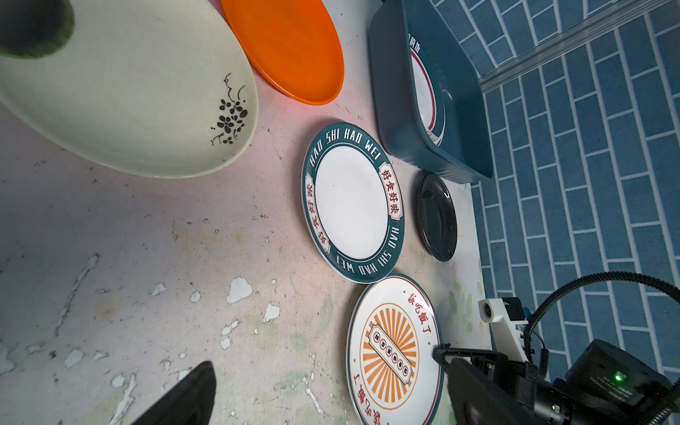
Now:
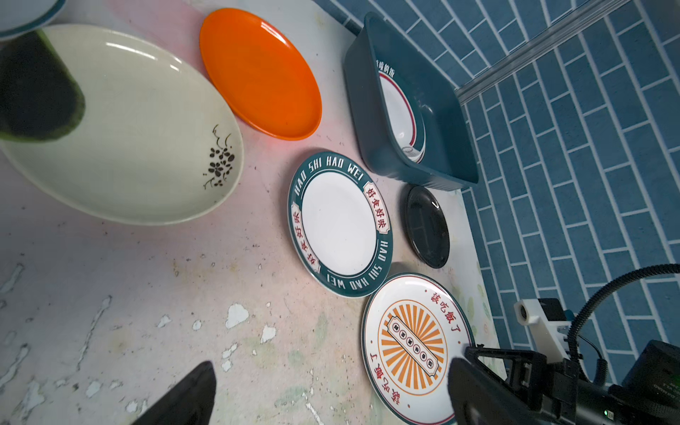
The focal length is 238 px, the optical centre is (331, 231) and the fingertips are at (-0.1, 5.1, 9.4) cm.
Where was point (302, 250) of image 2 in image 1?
[313, 227]
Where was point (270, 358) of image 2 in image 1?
[272, 339]
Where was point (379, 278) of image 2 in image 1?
[387, 265]
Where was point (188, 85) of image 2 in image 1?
[200, 20]
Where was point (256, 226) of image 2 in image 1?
[265, 194]
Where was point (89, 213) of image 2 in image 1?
[74, 152]
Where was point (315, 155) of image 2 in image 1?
[333, 125]
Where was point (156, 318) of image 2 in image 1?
[150, 284]
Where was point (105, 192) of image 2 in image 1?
[95, 132]
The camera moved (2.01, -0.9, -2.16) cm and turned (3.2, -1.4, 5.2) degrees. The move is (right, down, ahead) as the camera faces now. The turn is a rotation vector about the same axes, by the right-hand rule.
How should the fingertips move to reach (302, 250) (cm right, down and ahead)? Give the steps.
In image 1: (313, 227)
Lens distortion: small
Corrected for the turn = (313, 227) rotated by (-3.2, 1.4, -5.2) degrees = (319, 242)
Disparity in x = 319 - 302 = 17 px
Pixels from centre = 319 - 331 = -12 px
Depth = (focal length * move right - pixels from centre * move ahead) / disparity = (238 * 2.01 - (-12) * (-2.16)) / 17 = (478.38 - 25.92) / 17 = 452.46 / 17 = 26.6 cm
Right of the camera ≈ -3.3 cm
Down from the camera ≈ 1.9 cm
Offset = (right, down, depth) - fingertips = (-3.3, 1.9, 26.6) - (-0.1, 5.1, 9.4) = (-3.2, -3.2, 17.2) cm
Would closing now pinch that exact spot? no
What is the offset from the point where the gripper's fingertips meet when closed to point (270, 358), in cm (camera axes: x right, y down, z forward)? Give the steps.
In image 1: (272, 339)
Lens distortion: small
Corrected for the turn = (272, 339) rotated by (-3.2, 1.4, -5.2) degrees = (287, 360)
Disparity in x = 287 - 270 = 17 px
Pixels from centre = 287 - 331 = -44 px
Depth = (focal length * move right - pixels from centre * move ahead) / disparity = (238 * 2.01 - (-44) * (-2.16)) / 17 = (478.38 - 95.04) / 17 = 383.34 / 17 = 22.5 cm
Right of the camera ≈ -5.7 cm
Down from the camera ≈ 11.1 cm
Offset = (right, down, depth) - fingertips = (-5.7, 11.1, 22.5) - (-0.1, 5.1, 9.4) = (-5.6, 6.0, 13.1) cm
Would closing now pinch that exact spot? no
